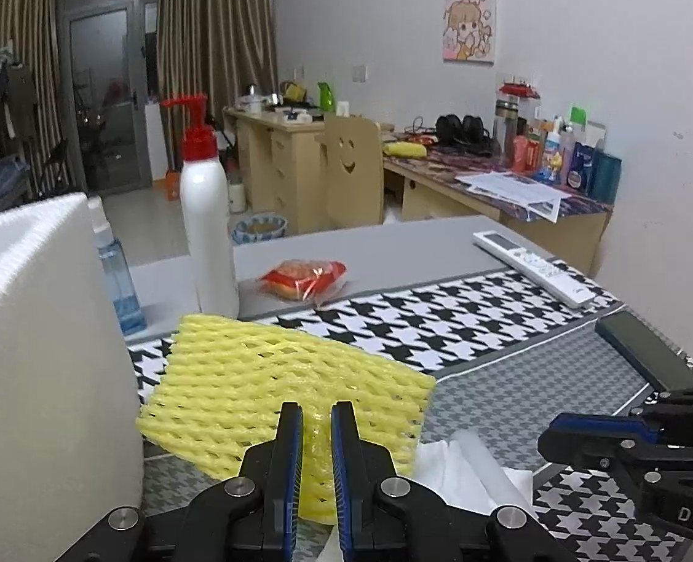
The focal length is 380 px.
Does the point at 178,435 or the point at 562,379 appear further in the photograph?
the point at 562,379

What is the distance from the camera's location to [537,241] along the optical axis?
0.80 meters

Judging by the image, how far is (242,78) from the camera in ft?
10.56

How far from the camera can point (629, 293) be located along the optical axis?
3.084 ft

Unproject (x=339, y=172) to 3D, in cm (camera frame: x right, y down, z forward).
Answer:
(-2.1, -36.6, 124.1)

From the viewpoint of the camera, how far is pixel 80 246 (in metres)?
0.14

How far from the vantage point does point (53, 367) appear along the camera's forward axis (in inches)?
4.01

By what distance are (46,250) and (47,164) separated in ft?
8.86

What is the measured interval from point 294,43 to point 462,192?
2.79m

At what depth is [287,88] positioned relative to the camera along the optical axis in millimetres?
2706

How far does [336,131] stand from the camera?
117.5 cm

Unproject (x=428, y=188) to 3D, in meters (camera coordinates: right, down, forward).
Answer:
(0.206, -0.233, 0.920)

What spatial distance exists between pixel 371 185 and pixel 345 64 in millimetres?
1545

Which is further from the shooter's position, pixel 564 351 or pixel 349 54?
pixel 349 54

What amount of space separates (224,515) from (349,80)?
2.49 metres

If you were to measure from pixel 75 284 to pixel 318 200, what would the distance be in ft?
5.74

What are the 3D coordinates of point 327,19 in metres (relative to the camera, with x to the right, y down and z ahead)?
(-0.091, -1.848, 2.205)

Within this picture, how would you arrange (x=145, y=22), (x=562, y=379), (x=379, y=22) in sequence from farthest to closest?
(x=145, y=22), (x=379, y=22), (x=562, y=379)

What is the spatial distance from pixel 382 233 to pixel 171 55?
3.44 m

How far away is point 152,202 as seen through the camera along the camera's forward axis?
116.34 inches

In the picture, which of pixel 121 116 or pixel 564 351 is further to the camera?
pixel 121 116

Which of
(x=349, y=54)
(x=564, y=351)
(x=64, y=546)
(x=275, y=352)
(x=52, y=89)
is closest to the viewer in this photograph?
(x=64, y=546)

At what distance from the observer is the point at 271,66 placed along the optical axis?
3217mm
